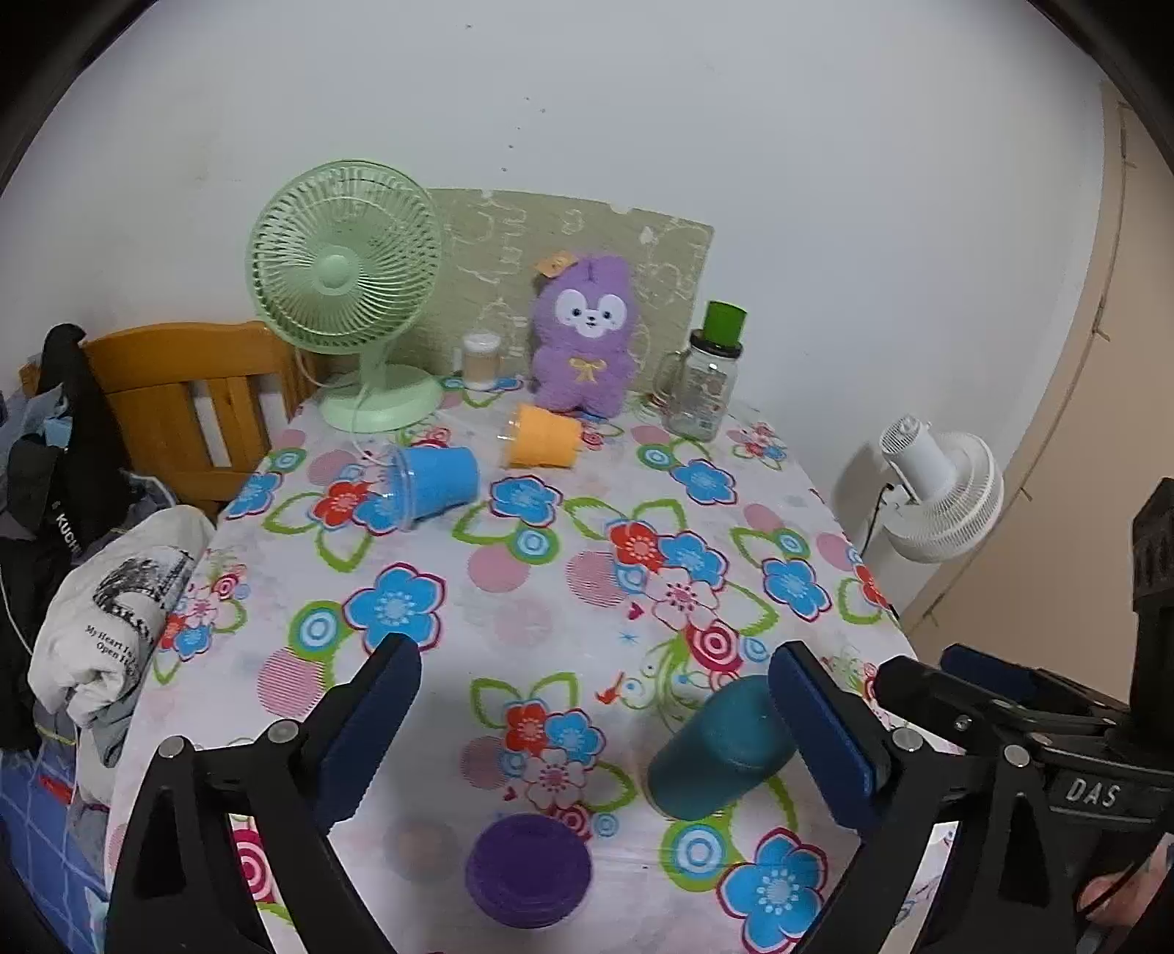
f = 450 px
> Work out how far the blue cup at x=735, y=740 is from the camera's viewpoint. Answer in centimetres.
18.2 centimetres.
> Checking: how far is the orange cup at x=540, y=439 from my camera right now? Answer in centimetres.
46.5 centimetres.
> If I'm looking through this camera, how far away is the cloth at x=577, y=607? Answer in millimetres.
365 millimetres.
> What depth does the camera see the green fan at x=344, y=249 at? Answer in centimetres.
33.0 centimetres.
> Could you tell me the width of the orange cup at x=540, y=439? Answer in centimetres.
8.2 centimetres.
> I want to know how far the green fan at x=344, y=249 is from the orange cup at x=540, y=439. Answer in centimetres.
28.6 centimetres.
